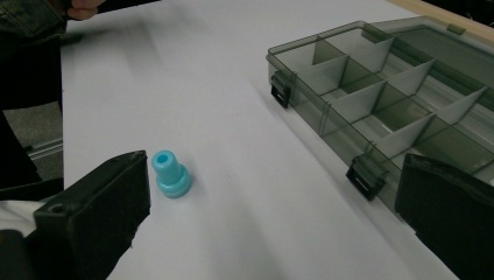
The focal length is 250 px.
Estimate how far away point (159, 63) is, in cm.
33.5
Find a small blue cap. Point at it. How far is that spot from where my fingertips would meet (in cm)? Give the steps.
Where the fingertips would meet: at (266, 159), depth ≈ 11.2 cm
Small blue cap: at (171, 173), depth ≈ 19.0 cm
Ahead = object depth - fingertip depth = 19.0 - 11.2 = 7.8 cm
Right of the fingertips ≈ -6.5 cm
Down from the fingertips ≈ 1.6 cm
Straight-line distance = sqrt(ahead^2 + right^2 + down^2) = sqrt(7.8^2 + (-6.5)^2 + 1.6^2) = 10.3 cm
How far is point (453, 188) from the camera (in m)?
0.065
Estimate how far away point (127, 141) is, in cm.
25.0
